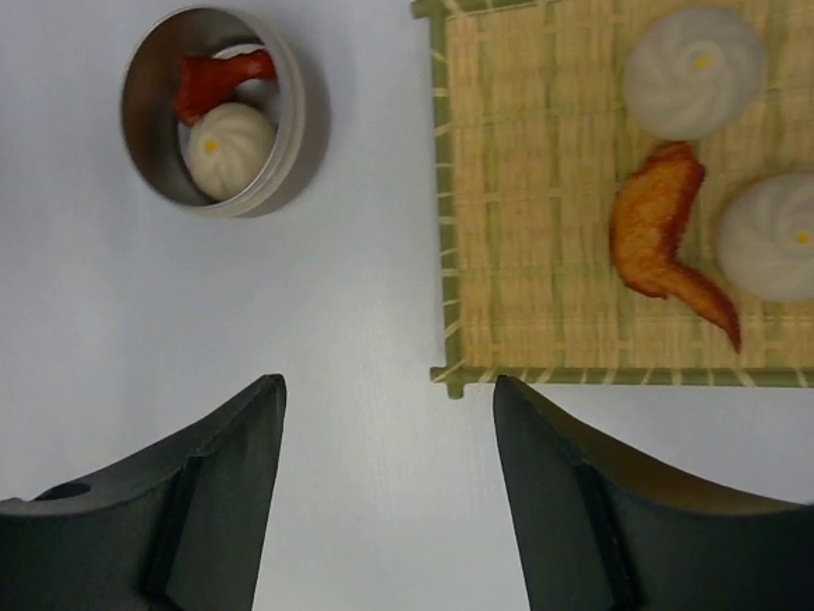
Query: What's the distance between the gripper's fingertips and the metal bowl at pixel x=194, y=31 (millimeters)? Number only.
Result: 275
